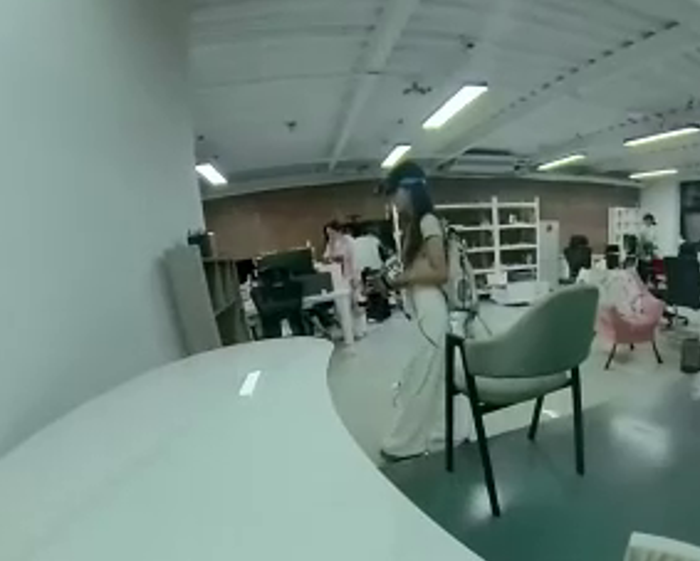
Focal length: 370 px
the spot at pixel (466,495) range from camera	1.17 meters
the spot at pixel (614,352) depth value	2.78 meters
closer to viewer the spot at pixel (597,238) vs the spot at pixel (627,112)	the spot at pixel (627,112)
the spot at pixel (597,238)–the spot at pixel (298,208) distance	4.14 meters
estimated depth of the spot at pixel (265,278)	3.67 meters
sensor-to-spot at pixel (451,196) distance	5.07 meters
